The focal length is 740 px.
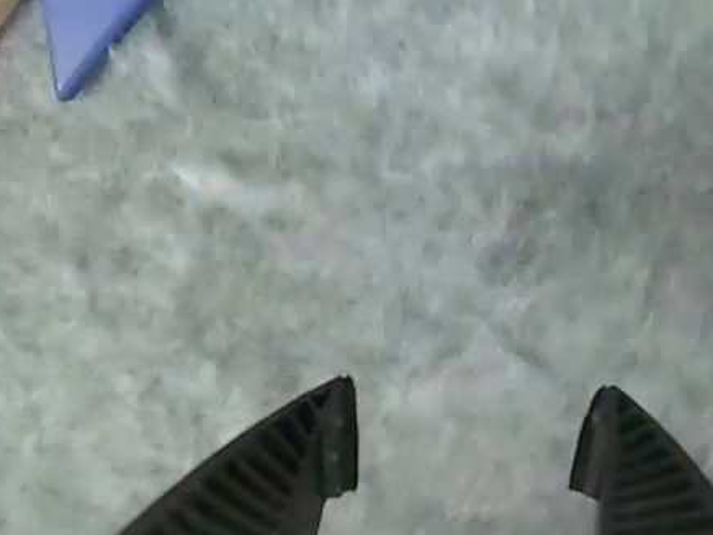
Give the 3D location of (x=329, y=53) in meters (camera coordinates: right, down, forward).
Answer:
(-0.006, -0.047, 0.164)

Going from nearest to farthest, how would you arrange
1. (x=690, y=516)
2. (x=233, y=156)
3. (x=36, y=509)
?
1. (x=690, y=516)
2. (x=233, y=156)
3. (x=36, y=509)

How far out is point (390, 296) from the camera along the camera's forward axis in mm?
179

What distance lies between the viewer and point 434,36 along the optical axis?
0.16 meters

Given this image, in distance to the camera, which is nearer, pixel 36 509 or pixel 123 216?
pixel 123 216

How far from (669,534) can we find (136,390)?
135mm

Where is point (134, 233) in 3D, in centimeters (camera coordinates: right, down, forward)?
(-5.1, -0.8, 17.6)

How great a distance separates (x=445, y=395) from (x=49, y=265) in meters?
0.10

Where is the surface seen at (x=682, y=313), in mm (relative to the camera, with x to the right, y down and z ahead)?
(81, 11, 179)

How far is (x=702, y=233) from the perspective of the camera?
17.4 cm

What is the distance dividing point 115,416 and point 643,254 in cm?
13.6

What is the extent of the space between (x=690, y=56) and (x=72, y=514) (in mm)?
189

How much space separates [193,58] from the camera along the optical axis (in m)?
0.17

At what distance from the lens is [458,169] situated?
0.17 metres

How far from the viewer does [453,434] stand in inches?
7.41

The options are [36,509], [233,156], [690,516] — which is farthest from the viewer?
[36,509]

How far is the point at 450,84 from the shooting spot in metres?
0.17

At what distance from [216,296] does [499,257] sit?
0.07m

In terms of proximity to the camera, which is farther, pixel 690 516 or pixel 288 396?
pixel 288 396

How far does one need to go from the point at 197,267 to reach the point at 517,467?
0.10 m

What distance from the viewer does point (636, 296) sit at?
0.18 meters

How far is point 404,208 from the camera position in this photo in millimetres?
173

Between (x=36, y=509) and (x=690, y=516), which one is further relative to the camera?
(x=36, y=509)
